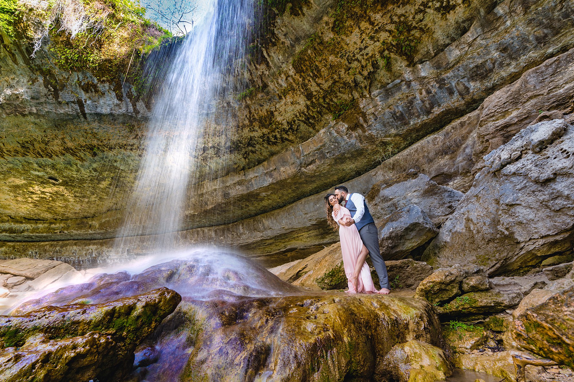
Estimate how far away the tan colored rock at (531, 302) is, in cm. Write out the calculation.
Endpoints: (512, 315), (553, 291)
Physical size: about 37.4 cm
Apparent size = sqrt((553 - 512)^2 + (315 - 291)^2) = 48 px
Focal length: about 240 px
Depth = focal length * physical size / apparent size = 240 * 37.4 / 48 = 187.0 cm
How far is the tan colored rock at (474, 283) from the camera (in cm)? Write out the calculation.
Endpoints: (461, 285), (489, 281)
Physical size: about 36.8 cm
Apparent size = sqrt((489 - 461)^2 + (285 - 281)^2) = 28 px
Depth = focal length * physical size / apparent size = 240 * 36.8 / 28 = 315.4 cm
